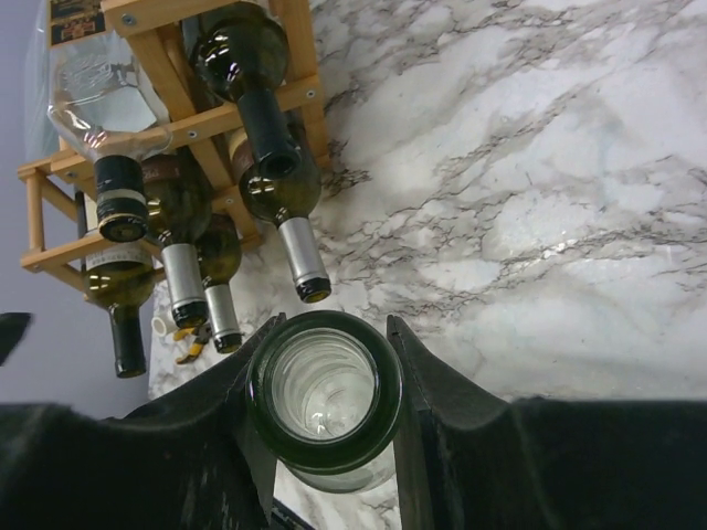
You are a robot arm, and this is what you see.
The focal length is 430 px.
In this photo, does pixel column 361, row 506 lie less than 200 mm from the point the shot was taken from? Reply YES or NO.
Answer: NO
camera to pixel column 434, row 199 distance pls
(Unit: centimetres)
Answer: 37.3 cm
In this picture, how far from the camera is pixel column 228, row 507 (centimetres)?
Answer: 7.1 cm
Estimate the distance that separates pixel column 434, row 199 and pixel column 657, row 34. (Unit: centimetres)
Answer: 18.2 cm
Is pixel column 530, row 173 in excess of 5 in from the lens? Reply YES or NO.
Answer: YES
